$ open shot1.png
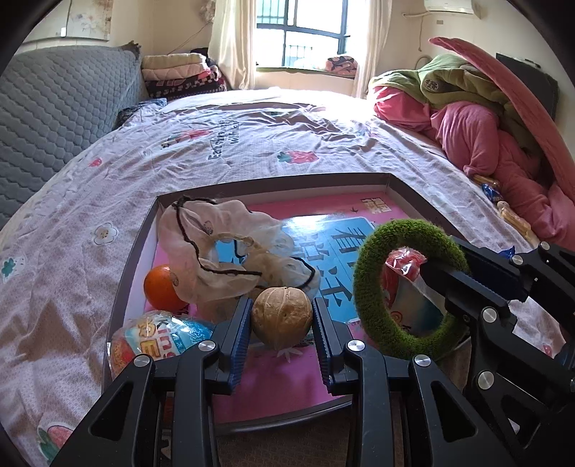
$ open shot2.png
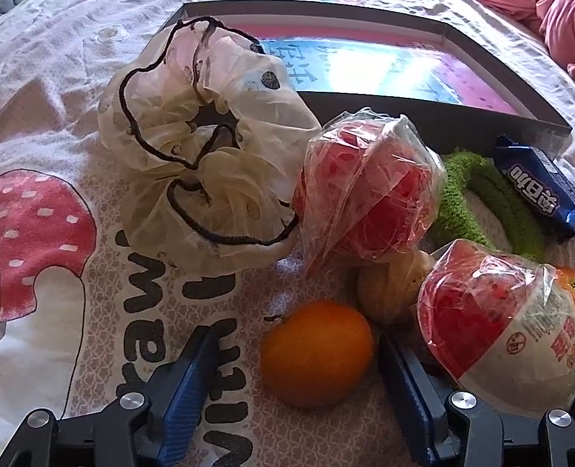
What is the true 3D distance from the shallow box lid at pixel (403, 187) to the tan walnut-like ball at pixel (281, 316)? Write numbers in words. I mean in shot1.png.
two hundred forty-two millimetres
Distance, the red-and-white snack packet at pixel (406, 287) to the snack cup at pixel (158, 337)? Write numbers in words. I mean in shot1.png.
one hundred thirty-three millimetres
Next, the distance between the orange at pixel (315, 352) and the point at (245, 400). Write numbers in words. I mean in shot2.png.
thirty-one millimetres
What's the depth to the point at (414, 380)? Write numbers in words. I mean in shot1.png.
fifty-five millimetres
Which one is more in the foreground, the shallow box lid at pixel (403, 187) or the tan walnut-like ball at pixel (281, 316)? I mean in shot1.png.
the tan walnut-like ball
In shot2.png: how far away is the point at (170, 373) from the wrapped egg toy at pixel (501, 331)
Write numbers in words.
ninety-four millimetres
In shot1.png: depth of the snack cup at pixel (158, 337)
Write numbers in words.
eighty-four millimetres
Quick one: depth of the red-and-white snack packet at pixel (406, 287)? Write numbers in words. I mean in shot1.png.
one hundred thirteen millimetres
